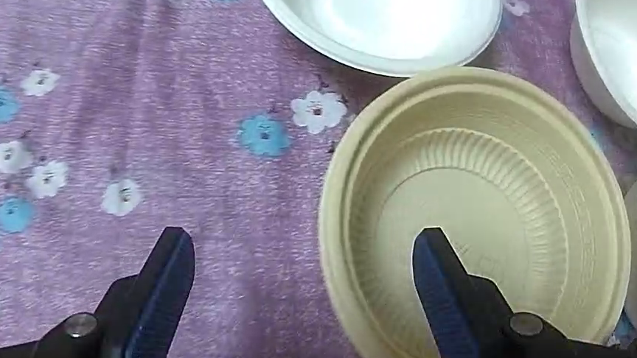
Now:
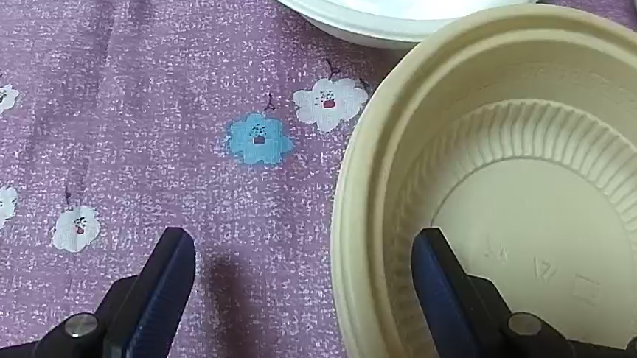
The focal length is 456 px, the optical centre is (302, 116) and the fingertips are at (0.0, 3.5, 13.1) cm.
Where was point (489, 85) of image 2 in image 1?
[438, 116]
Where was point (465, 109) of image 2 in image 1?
[419, 130]
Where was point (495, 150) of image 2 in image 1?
[437, 160]
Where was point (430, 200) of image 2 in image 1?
[381, 191]
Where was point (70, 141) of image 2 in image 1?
[112, 126]
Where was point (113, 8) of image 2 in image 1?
[143, 10]
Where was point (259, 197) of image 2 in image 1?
[263, 180]
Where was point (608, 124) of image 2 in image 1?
[526, 157]
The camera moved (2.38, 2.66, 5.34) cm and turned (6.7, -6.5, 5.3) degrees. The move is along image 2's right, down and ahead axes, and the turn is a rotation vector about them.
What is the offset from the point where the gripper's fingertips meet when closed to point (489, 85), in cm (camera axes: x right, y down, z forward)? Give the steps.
In image 1: (438, 116)
Lens distortion: small
With the camera's turn undone = (438, 116) rotated by (-6.7, 6.5, -5.3) degrees = (499, 155)
Shift in y = 155 - 85 = 70 px
Pixels from centre = 155 - 116 = 39 px
Depth = (focal length * move down - pixels from centre * move ahead) / shift = (456 * 2.66 - 39 * 5.34) / 70 = (1212.96 - 208.26) / 70 = 1004.7 / 70 = 14.4 cm
Right of the camera ≈ 6.3 cm
Down from the camera ≈ -1.0 cm
From the fingertips = (right, down, depth) - fingertips = (6.3, -1.0, 14.4) - (0.0, 3.5, 13.1) = (6.3, -4.5, 1.3) cm
Between the fingers? no
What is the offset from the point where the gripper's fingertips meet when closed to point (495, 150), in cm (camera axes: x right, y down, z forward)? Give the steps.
In image 1: (437, 160)
Lens distortion: significant, but it mostly cancels in the depth
With the camera's turn undone = (437, 160) rotated by (-6.7, 6.5, -5.3) degrees = (505, 202)
Shift in y = 202 - 150 = 52 px
Pixels from centre = 202 - 116 = 86 px
Depth = (focal length * move down - pixels from centre * move ahead) / shift = (456 * 2.66 - 86 * 5.34) / 52 = (1212.96 - 459.24) / 52 = 753.72 / 52 = 14.5 cm
Right of the camera ≈ 6.5 cm
Down from the camera ≈ 1.2 cm
From the fingertips = (right, down, depth) - fingertips = (6.5, 1.2, 14.5) - (0.0, 3.5, 13.1) = (6.5, -2.3, 1.4) cm
Between the fingers? no
